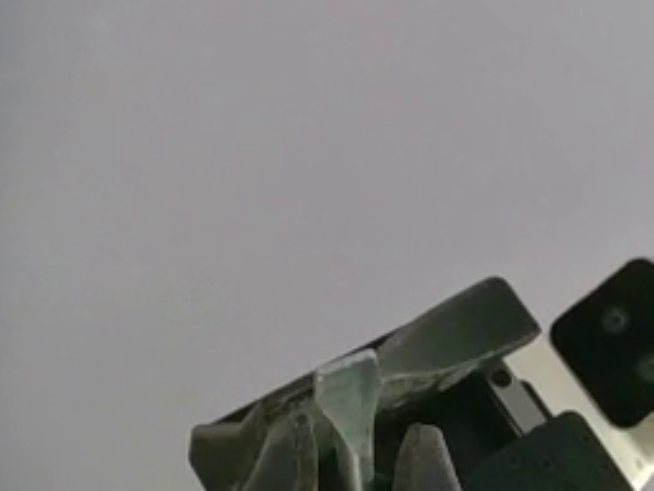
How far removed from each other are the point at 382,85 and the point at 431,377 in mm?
512

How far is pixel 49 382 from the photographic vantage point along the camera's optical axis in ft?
2.433

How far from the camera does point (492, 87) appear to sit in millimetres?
730

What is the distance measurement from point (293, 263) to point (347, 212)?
0.054m

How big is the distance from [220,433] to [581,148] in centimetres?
56.6

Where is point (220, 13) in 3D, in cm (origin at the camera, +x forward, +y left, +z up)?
(73.6, 7.5, 16.5)

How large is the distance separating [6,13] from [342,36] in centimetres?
23.6

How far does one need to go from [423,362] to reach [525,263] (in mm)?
502

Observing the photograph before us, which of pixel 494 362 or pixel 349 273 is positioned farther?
pixel 349 273

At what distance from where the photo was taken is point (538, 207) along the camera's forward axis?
0.728 meters

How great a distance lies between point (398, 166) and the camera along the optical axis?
2.411 feet

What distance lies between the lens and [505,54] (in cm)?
72.9

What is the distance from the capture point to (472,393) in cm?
28.0

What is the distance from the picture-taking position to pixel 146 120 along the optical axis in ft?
2.411

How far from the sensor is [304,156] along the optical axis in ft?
2.416

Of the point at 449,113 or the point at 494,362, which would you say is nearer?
the point at 494,362

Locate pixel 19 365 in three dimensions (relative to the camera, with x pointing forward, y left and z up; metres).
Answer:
(0.739, 0.222, -0.088)

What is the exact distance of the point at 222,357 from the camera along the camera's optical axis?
743mm

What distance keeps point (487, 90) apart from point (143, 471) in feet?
1.247

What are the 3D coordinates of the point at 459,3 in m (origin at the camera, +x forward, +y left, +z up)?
(0.731, -0.097, 0.175)
